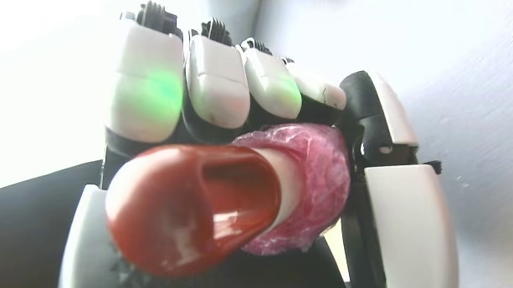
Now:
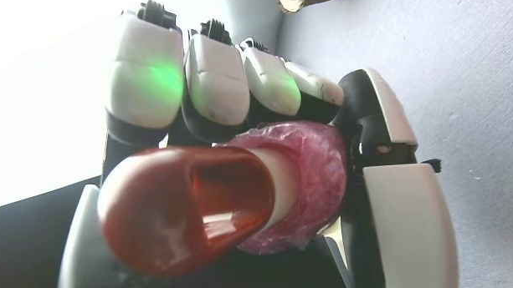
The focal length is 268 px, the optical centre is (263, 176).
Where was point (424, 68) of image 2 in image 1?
[416, 67]
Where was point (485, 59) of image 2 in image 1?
[483, 61]
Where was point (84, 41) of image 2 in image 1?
[34, 15]
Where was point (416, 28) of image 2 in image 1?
[409, 24]
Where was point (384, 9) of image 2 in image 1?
[376, 1]
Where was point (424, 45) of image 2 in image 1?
[418, 42]
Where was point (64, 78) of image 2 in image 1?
[8, 58]
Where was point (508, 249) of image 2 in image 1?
[493, 258]
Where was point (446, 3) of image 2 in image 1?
out of view
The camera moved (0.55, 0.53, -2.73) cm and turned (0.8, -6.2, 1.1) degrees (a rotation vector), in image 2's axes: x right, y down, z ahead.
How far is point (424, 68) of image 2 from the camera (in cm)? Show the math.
In image 1: (416, 67)
Lens distortion: too large to triangulate
Depth ≈ 23.1 cm
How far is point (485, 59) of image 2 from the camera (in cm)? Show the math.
In image 1: (483, 61)
Lens distortion: too large to triangulate
Depth ≈ 18.6 cm
